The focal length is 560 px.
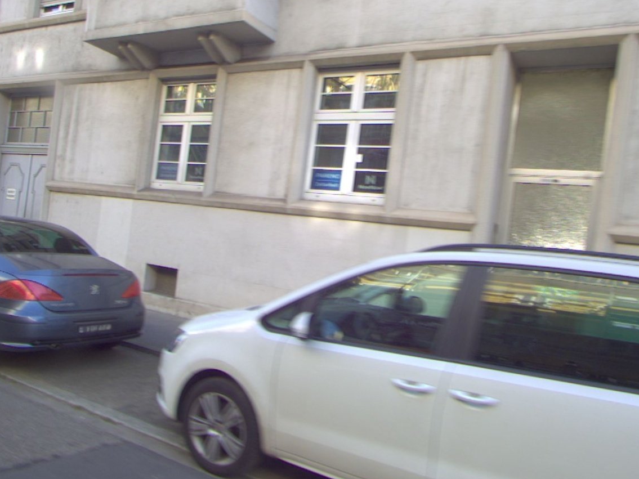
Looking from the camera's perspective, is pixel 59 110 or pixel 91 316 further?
pixel 59 110

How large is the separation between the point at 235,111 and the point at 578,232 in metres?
5.32

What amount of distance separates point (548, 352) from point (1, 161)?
42.7ft

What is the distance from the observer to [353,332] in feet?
12.0

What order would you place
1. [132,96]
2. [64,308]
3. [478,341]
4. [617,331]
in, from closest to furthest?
[617,331] → [478,341] → [64,308] → [132,96]

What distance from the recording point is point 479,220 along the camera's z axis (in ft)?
22.3

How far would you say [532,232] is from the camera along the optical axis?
23.2 ft

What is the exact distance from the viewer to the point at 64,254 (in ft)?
20.2

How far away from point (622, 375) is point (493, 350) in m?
0.59

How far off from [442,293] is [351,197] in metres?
5.02

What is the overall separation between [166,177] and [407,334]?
254 inches

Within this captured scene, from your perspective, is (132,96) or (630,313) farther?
(132,96)

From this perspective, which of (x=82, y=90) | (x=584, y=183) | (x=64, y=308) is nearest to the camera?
(x=64, y=308)

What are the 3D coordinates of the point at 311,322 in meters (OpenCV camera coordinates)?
(-0.05, 0.48, 3.31)

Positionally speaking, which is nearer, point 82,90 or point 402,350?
point 402,350

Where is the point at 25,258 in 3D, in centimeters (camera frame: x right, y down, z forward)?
(-301, 18, 560)

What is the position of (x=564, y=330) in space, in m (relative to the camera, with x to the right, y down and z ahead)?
(1.22, 0.44, 2.78)

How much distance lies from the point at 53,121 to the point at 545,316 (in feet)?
35.3

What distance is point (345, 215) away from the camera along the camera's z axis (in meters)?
7.71

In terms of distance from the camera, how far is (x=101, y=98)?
1055cm

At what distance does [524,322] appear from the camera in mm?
2939

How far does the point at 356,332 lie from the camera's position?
11.8ft

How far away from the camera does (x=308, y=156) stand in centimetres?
829
